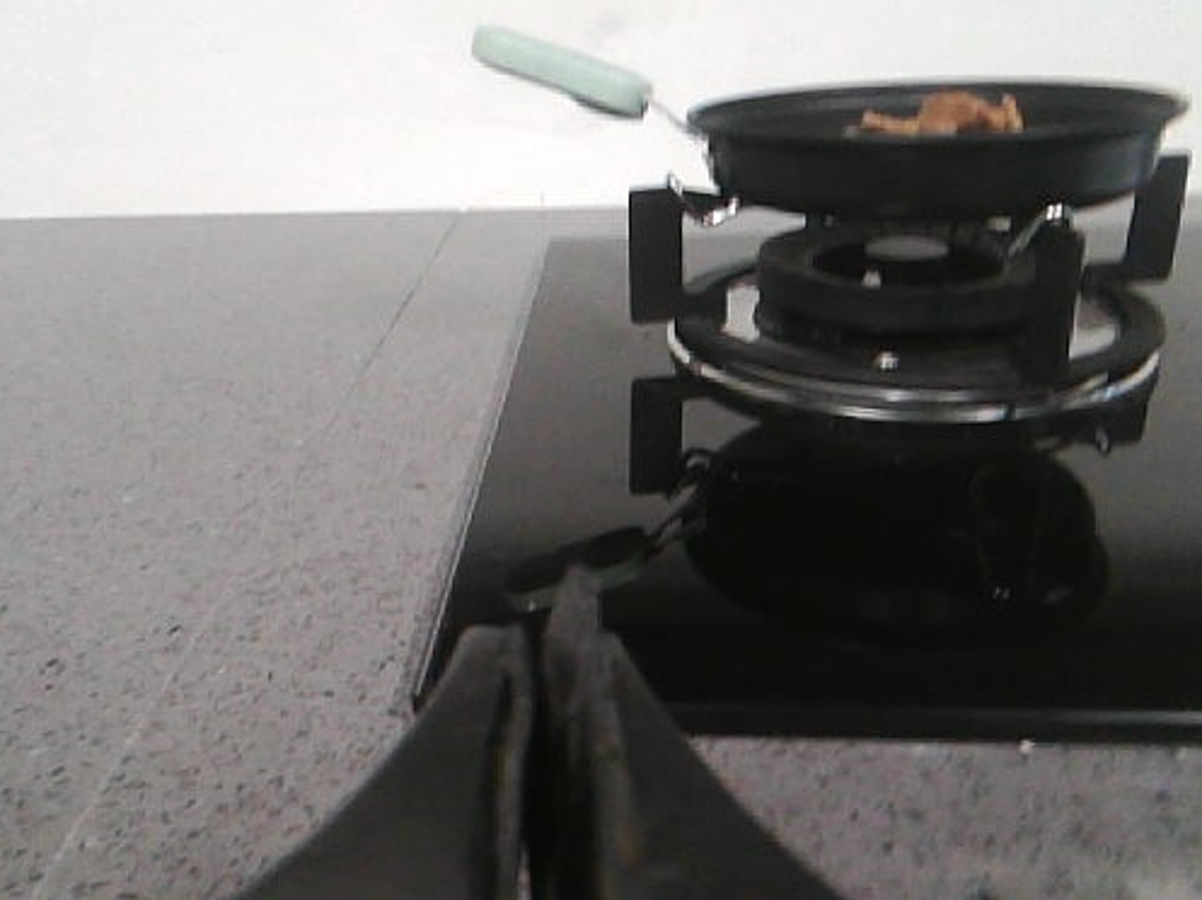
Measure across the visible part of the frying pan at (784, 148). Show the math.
Physical size ~ 13.6 cm
Edge pixels: (707, 148), (1157, 148)
Size in the image = 1157 - 707 = 450 px
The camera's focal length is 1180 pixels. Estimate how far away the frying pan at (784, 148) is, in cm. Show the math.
Depth = focal length * physical size / size in the image = 1180 * 13.6 / 450 = 35.7 cm
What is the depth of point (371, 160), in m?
0.714
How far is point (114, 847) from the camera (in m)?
0.224
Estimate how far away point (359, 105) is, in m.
0.701
